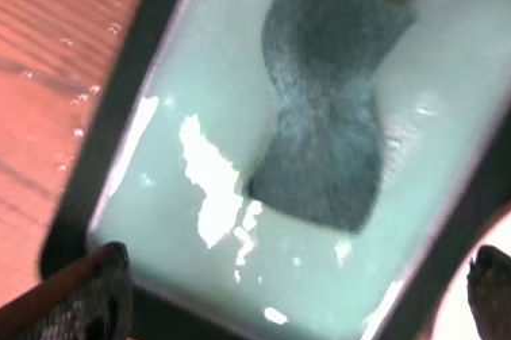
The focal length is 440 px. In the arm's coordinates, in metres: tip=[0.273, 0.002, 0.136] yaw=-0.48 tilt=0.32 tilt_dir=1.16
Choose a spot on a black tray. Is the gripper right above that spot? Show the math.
Black tray: at (169, 328)
Spot straight below the gripper: (303, 149)
Gap right in the picture ≈ -0.074 m
Gap up in the picture ≈ -0.109 m
Picture right, in the arm's axes = (cos(yaw), sin(yaw)) = (cos(-0.48), sin(-0.48)) = (0.887, -0.462)
Picture up, in the arm's axes = (-sin(yaw), cos(yaw)) = (0.462, 0.887)
Move = gap right × picture right + gap up × picture up = -0.074 × (0.887, -0.462) + (-0.109) × (0.462, 0.887) = (-0.116, -0.062) m
Target = tip + move = (0.273, 0.002) + (-0.116, -0.062) = (0.157, -0.060) m
Length of the move = √((-0.116)² + (-0.062)²) = 0.132 m
Lined up (within 0.02 m)? 0.132 ≥ 0.02, so no
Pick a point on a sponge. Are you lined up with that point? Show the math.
Sponge: at (334, 26)
Spot straight below the gripper: (303, 149)
Gap right in the picture ≈ 0.014 m
Gap up in the picture ≈ 0.059 m
Picture right, in the arm's axes = (cos(yaw), sin(yaw)) = (cos(-0.48), sin(-0.48)) = (0.887, -0.462)
Picture up, in the arm's axes = (-sin(yaw), cos(yaw)) = (0.462, 0.887)
Move = gap right × picture right + gap up × picture up = 0.014 × (0.887, -0.462) + 0.059 × (0.462, 0.887) = (0.040, 0.046) m
Target = tip + move = (0.273, 0.002) + (0.040, 0.046) = (0.313, 0.048) m
Length of the move = √(0.040² + 0.046²) = 0.061 m
Lined up (within 0.02 m)? 0.061 ≥ 0.02, so no
